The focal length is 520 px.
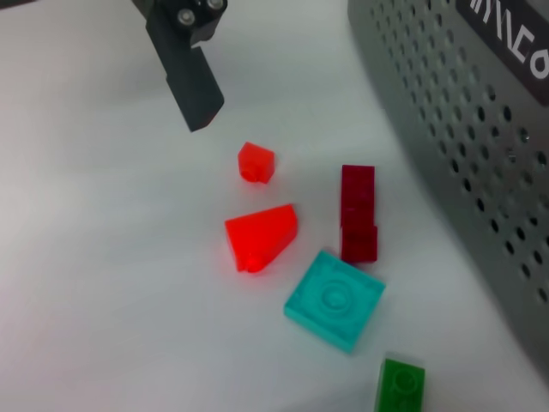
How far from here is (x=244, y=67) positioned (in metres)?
0.303

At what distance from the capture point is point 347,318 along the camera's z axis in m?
0.212

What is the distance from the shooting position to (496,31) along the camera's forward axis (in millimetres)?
168

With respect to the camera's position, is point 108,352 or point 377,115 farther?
point 377,115

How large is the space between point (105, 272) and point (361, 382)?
119mm

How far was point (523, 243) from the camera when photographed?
0.608 feet

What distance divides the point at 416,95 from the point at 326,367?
123 millimetres

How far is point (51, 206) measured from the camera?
0.820 ft

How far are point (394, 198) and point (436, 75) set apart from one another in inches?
2.58

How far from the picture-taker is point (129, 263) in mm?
234

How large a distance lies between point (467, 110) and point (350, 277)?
3.19 inches

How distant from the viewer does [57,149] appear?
0.881 feet

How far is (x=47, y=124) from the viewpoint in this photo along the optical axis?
278 mm

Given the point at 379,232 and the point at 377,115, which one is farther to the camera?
the point at 377,115

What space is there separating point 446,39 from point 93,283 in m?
0.176

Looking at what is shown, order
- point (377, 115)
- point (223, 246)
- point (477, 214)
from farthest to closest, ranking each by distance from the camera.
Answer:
point (377, 115), point (223, 246), point (477, 214)

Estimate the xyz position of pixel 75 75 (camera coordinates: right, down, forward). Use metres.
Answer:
(-0.116, -0.076, 0.298)

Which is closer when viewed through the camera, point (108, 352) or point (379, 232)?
point (108, 352)

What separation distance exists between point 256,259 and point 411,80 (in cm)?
10.5

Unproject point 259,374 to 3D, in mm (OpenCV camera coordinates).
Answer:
(-8, 66, 208)

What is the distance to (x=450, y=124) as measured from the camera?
0.687 feet

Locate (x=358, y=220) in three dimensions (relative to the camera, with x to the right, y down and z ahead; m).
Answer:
(0.036, 0.005, 0.235)

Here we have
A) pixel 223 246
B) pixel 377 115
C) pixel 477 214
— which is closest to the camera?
pixel 477 214
